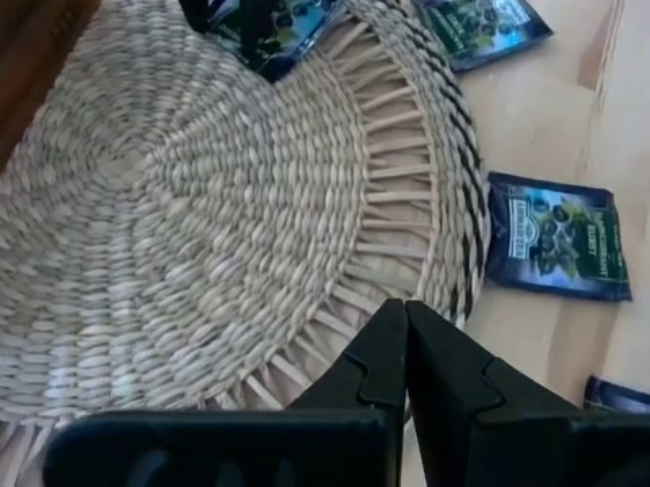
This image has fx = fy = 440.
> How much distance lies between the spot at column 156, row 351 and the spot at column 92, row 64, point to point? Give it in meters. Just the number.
0.170
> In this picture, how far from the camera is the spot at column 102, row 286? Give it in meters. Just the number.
0.221
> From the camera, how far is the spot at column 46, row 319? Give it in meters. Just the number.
0.217
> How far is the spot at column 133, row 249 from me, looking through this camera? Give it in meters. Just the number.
0.227
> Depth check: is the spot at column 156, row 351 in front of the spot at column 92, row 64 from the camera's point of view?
Yes
